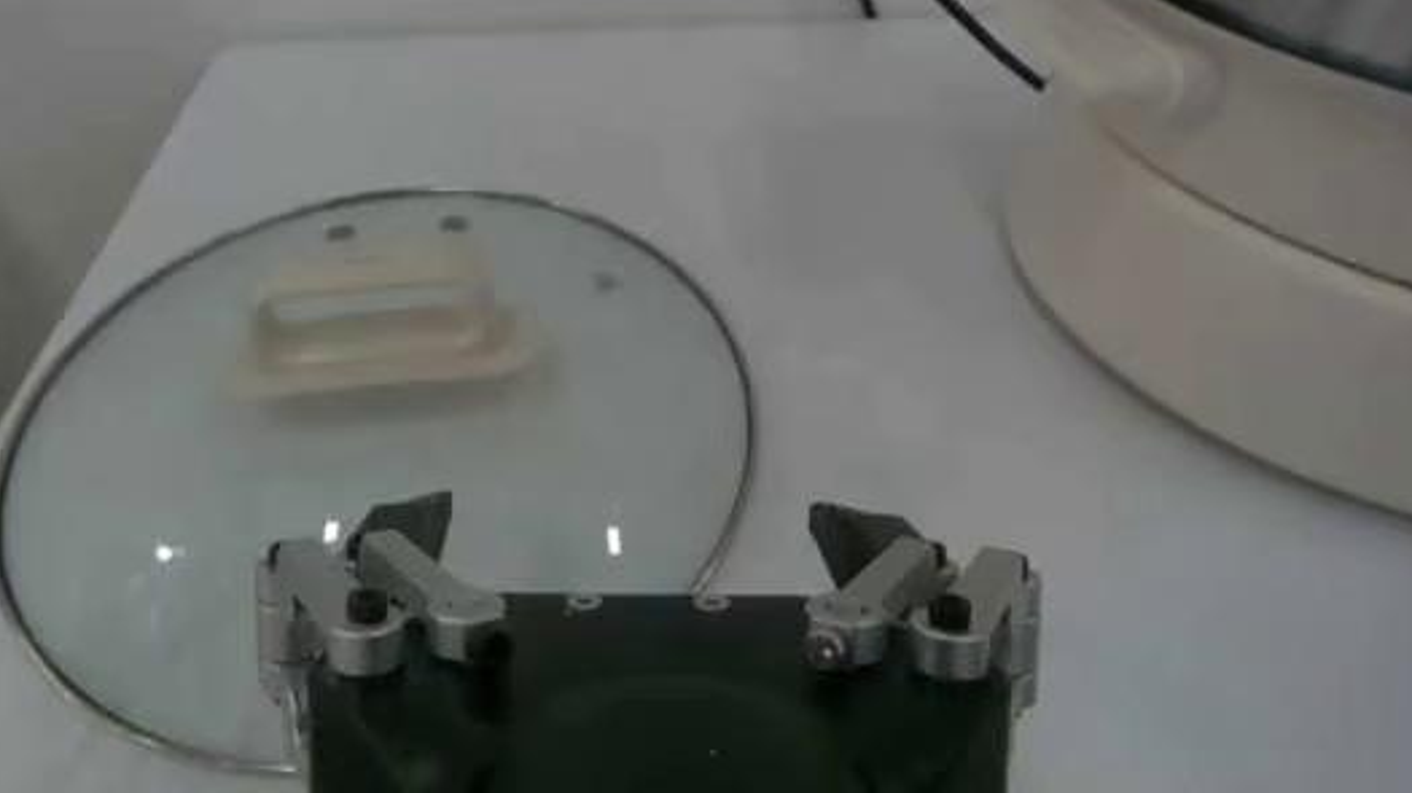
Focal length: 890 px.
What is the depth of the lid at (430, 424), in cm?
32.5
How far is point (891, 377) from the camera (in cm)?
36.4
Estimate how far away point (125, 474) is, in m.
0.318
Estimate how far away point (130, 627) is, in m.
0.273
